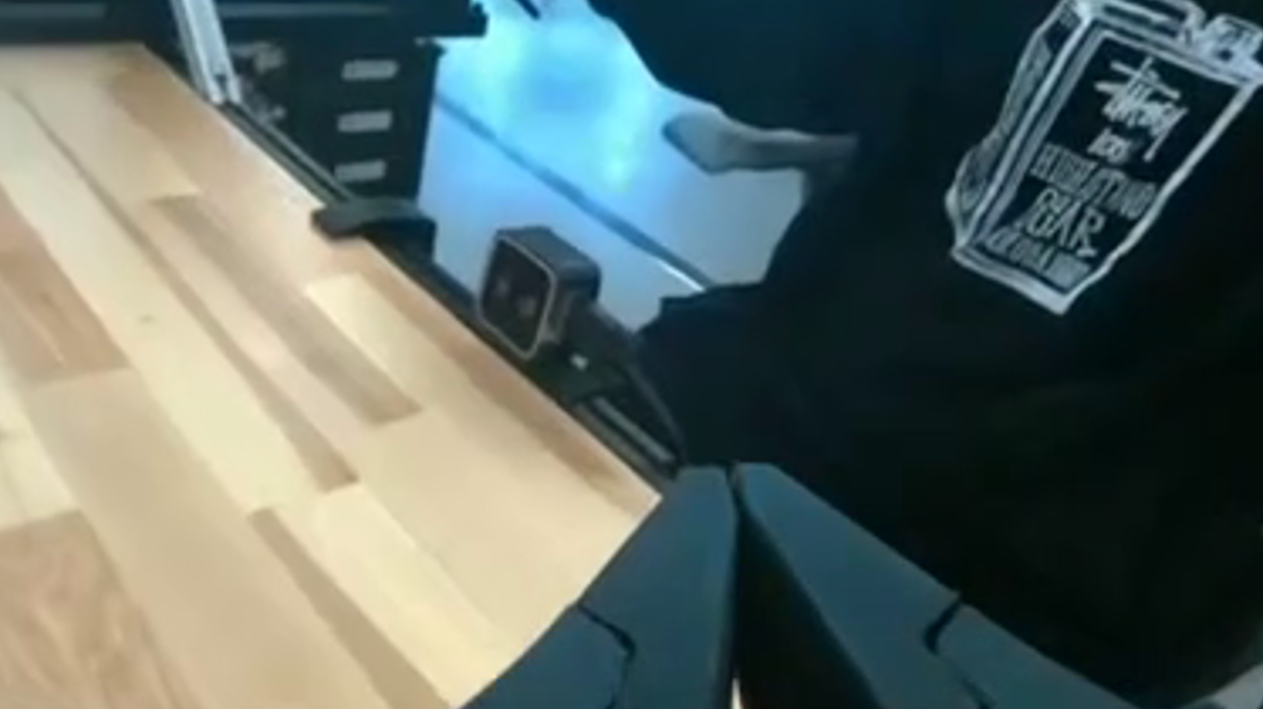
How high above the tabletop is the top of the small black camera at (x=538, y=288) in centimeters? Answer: approx. 5.4 cm
